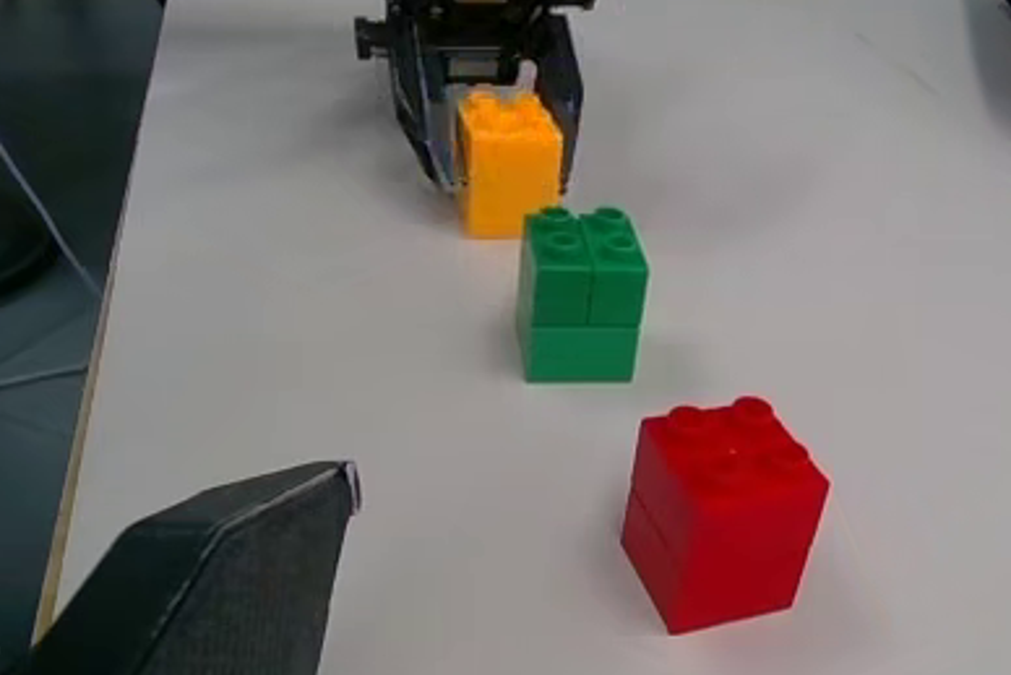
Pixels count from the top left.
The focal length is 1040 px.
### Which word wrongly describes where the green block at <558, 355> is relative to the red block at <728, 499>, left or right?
right

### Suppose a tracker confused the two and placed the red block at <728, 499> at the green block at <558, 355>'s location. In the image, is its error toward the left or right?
left

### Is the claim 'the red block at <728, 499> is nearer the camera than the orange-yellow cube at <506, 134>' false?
no

